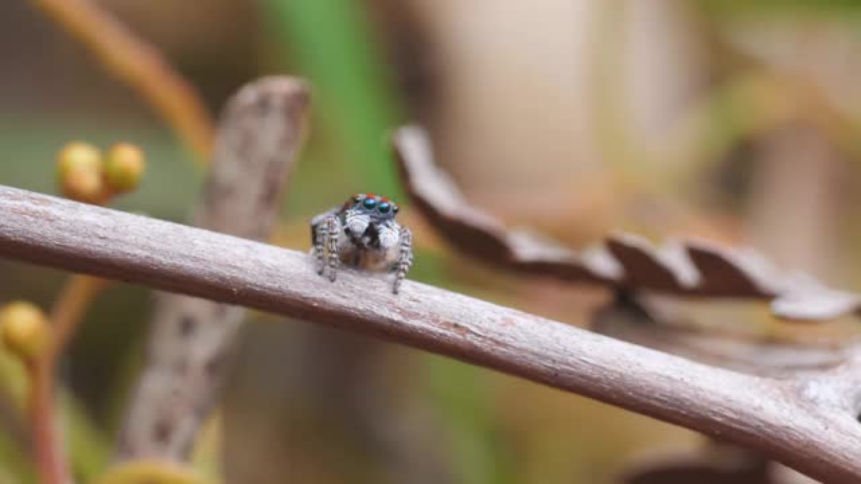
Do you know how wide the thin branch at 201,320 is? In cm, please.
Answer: about 0.4cm
